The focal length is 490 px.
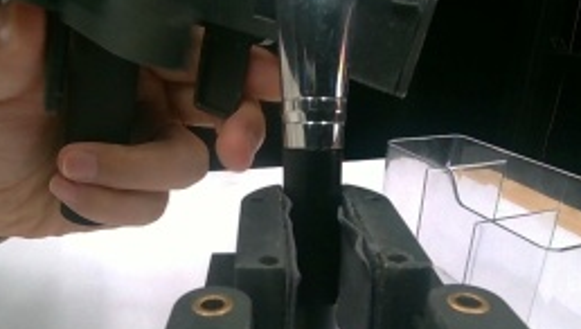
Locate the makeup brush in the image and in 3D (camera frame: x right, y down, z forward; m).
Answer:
(311,98), at (0.004, -0.011, 0.086)

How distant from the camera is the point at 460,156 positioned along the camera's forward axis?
0.32m

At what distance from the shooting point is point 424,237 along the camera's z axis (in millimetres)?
280

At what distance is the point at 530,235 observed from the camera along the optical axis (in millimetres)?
275

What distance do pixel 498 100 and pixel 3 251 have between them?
131.2 centimetres

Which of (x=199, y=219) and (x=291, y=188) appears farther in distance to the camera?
(x=199, y=219)

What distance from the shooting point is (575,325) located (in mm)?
234

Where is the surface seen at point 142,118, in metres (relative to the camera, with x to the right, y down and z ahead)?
(-0.059, -0.018, 0.194)

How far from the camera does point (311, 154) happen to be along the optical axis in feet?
0.28

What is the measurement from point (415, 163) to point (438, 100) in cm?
108.2

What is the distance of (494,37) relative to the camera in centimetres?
133.7

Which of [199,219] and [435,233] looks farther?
[199,219]

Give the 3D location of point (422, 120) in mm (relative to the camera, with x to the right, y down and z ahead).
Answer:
(340, -112, 1295)

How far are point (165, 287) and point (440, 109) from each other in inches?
44.30

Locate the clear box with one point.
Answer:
(514, 242)

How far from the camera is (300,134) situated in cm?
8.6

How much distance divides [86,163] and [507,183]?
0.24 m

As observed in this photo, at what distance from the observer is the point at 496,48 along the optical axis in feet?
4.41

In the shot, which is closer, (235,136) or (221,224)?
(235,136)
